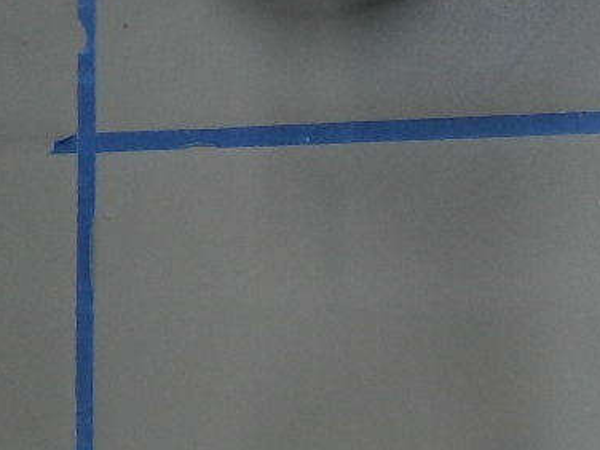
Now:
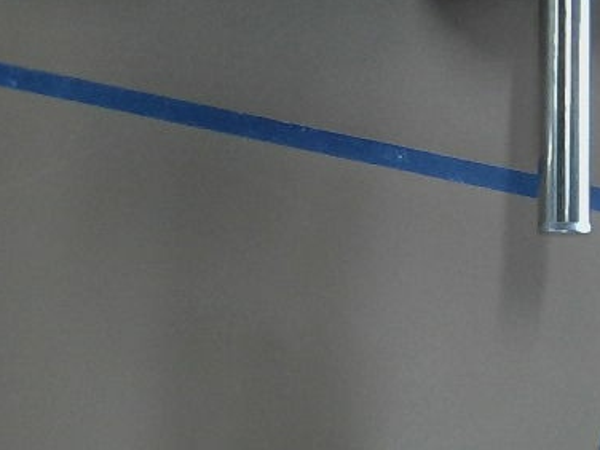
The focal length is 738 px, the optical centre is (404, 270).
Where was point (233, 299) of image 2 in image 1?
[546, 289]
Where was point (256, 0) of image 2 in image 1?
[511, 12]
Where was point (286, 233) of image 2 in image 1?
[584, 216]
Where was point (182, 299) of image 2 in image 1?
[497, 300]
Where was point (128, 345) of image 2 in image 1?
[454, 356]
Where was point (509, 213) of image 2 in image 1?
out of view
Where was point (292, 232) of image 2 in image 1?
[590, 213]
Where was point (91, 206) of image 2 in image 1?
[396, 233]
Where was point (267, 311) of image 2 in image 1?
[581, 295]
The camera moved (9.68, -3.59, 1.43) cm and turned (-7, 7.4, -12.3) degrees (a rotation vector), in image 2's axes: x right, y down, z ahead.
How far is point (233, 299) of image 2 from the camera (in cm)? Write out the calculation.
Match in image 1: (546, 289)
Lens distortion: small
With the camera's turn undone = (546, 289) rotated by (7, -7.4, 12.3) degrees = (452, 219)
Shift in x = 452 - 233 = 219 px
Pixels from centre = 452 - 404 = 48 px
Depth = (focal length · move right - pixels from centre · move ahead) / shift = (738 · 9.68 - 48 · 1.43) / 219 = (7143.84 - 68.64) / 219 = 7075.2 / 219 = 32.3 cm
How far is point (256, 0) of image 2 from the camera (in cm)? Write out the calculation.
Match in image 1: (511, 12)
Lens distortion: small
With the camera's turn undone = (511, 12) rotated by (7, -7.4, 12.3) degrees = (482, -69)
Shift in x = 482 - 256 = 226 px
Pixels from centre = 482 - 404 = 78 px
Depth = (focal length · move right - pixels from centre · move ahead) / shift = (738 · 9.68 - 78 · 1.43) / 226 = (7143.84 - 111.54) / 226 = 7032.3 / 226 = 31.1 cm
